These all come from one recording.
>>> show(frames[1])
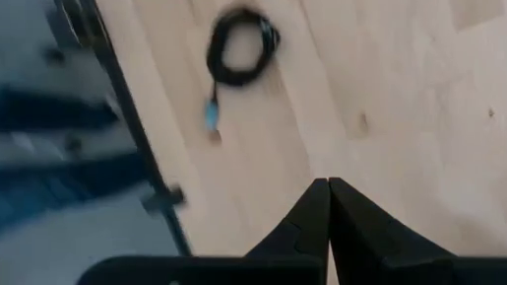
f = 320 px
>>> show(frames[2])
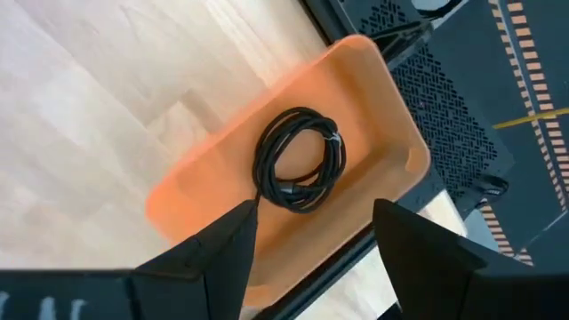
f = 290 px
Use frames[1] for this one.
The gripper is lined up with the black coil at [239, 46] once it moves 3 inches left and 1 inch up.
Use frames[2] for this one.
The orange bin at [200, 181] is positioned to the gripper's left.
